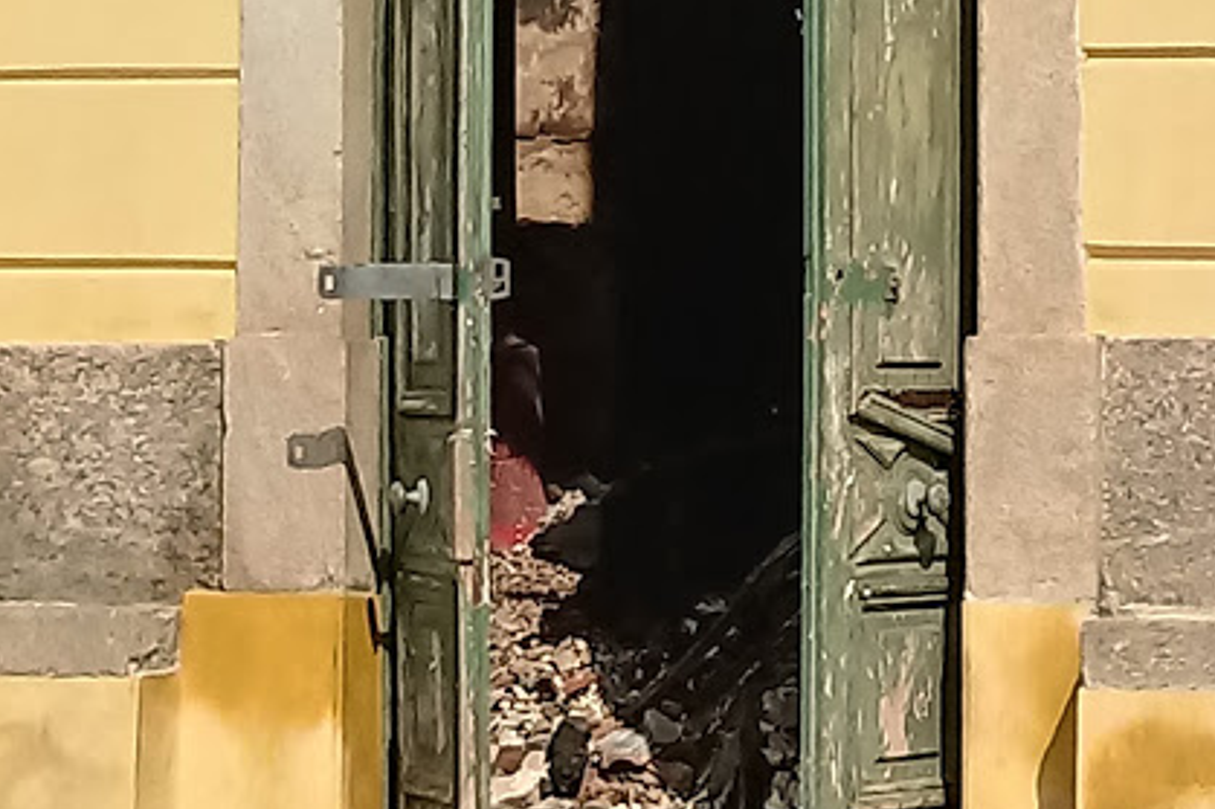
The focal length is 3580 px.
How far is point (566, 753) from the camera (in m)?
8.81
